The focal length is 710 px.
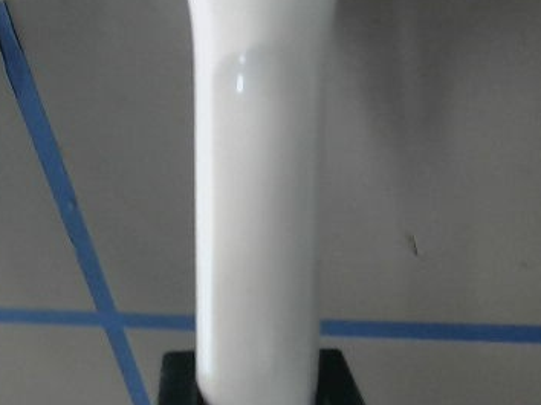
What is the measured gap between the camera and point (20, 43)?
236 millimetres

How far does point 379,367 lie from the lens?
310 millimetres

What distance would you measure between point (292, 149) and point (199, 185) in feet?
0.064

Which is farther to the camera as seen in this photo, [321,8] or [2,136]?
[2,136]

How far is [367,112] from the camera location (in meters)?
0.233

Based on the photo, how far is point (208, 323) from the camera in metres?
0.136

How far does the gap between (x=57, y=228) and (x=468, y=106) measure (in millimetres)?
168

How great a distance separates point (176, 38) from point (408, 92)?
0.251 feet

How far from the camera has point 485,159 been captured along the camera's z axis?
0.782ft

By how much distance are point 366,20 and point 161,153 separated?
0.090 m

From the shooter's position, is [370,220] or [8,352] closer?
[370,220]

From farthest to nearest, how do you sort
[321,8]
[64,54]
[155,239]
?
[155,239] > [64,54] > [321,8]

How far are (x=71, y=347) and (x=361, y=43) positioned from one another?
0.681 ft

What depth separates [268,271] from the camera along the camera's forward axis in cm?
13.0

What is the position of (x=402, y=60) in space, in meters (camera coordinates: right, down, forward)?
(0.041, -0.044, 0.220)

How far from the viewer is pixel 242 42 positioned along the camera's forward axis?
117mm

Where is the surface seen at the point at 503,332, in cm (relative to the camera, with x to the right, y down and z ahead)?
(8.8, 4.9, 28.5)

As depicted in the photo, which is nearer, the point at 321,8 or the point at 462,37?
the point at 321,8

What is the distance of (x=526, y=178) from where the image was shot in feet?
0.789

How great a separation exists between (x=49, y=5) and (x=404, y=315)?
178 mm

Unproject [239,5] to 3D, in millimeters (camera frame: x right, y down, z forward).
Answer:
(-5, -33, 115)

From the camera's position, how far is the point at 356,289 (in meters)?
0.284

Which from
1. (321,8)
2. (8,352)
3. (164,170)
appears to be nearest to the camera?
(321,8)
